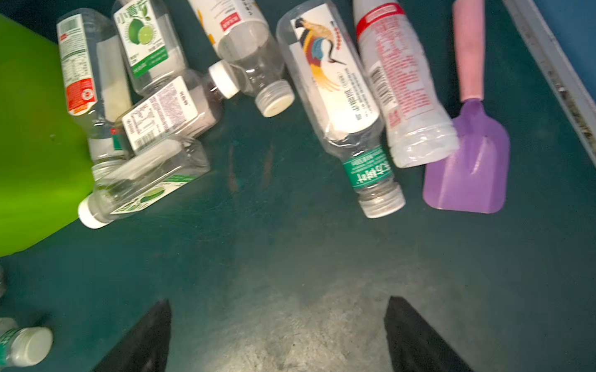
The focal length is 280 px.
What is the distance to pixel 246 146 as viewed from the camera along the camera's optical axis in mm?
336

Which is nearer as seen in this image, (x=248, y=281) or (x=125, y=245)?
(x=248, y=281)

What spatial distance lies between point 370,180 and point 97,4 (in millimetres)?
456

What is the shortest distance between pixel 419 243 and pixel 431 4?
23.8 cm

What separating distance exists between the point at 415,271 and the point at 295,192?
143 mm

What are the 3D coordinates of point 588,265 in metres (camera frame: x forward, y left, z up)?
(0.286, -0.256, -0.064)

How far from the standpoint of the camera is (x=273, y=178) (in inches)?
13.02

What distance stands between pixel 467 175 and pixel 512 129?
6.6 cm

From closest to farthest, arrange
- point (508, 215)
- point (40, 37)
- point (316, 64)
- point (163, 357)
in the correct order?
point (163, 357) < point (316, 64) < point (508, 215) < point (40, 37)

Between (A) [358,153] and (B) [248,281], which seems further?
(B) [248,281]

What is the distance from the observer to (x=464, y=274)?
302 millimetres

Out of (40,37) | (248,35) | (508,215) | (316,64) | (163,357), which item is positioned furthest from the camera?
(40,37)

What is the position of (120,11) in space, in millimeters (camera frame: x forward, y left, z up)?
(316, 226, 207)

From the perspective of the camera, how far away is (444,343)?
0.078m

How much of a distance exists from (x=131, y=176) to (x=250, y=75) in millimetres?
170

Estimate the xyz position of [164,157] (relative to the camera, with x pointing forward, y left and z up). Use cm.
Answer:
(29.0, 14.5, 2.9)

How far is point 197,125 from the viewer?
0.311 m

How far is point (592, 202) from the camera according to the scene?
0.933ft

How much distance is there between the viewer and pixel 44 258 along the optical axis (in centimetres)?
38.5

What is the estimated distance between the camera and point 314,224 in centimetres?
32.4

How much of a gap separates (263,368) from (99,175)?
0.283 metres

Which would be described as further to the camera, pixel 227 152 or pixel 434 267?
pixel 227 152

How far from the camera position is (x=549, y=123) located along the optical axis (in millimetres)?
288
